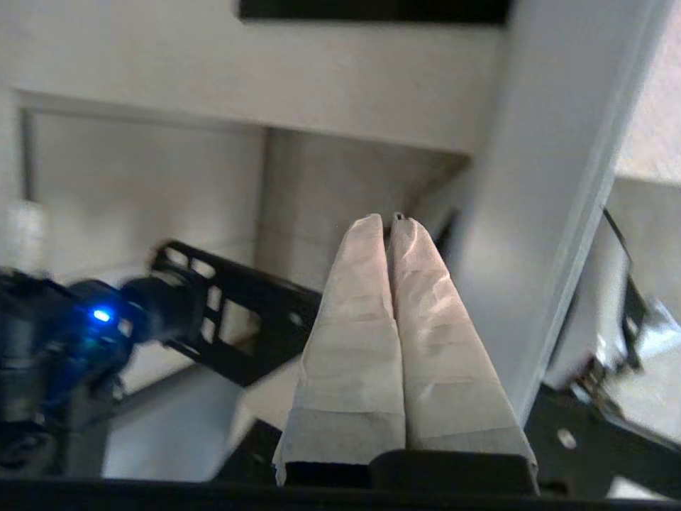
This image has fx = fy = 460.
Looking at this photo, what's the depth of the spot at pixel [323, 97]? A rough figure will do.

44 cm

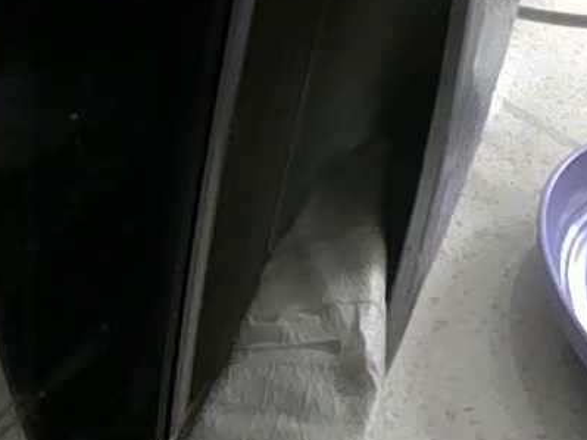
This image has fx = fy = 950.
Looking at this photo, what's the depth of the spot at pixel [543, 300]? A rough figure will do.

37 cm

